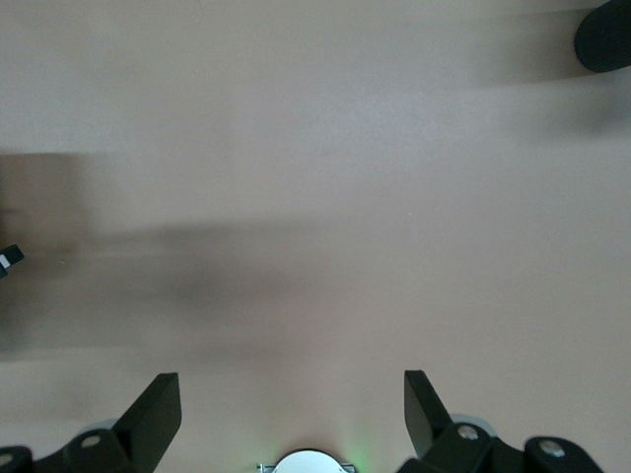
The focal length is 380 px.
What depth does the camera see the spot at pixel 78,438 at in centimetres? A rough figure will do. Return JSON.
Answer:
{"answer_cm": 10}
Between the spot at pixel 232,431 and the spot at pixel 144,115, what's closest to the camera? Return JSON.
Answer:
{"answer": "spot at pixel 144,115"}
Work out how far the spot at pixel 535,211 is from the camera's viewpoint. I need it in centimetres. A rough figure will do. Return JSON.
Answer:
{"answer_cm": 64}
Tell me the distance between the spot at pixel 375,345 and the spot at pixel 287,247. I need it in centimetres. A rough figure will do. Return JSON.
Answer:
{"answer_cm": 24}
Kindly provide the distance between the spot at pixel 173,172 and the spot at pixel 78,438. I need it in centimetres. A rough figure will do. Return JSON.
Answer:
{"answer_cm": 59}
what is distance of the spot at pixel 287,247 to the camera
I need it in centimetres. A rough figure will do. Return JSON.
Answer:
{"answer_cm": 66}
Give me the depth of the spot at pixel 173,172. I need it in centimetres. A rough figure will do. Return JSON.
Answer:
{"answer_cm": 64}
